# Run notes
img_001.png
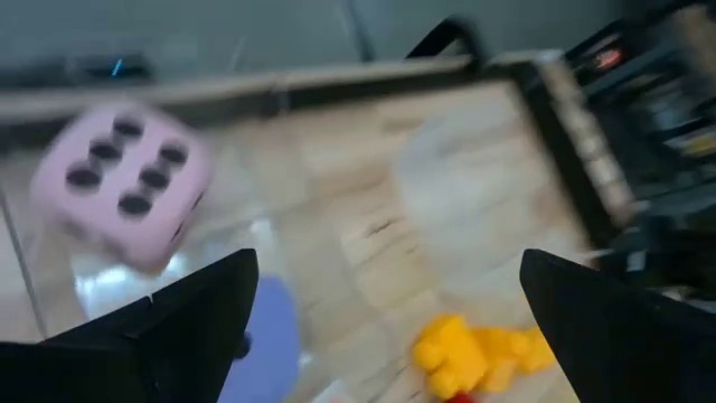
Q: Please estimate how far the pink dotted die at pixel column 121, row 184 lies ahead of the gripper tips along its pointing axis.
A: 0.101 metres
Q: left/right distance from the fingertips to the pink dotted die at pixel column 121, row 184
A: Left 0.148 metres
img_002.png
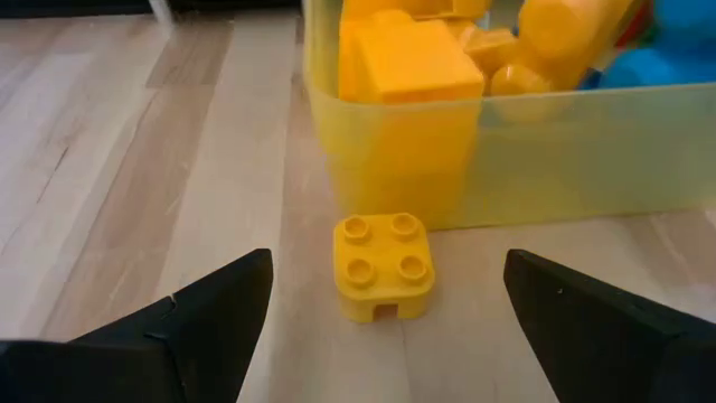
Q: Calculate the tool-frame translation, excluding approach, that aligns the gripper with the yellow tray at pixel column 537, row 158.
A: Right 0.048 metres, up 0.029 metres
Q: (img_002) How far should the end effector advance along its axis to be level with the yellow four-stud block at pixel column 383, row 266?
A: 0.005 metres
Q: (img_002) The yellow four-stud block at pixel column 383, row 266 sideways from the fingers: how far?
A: Left 0.003 metres
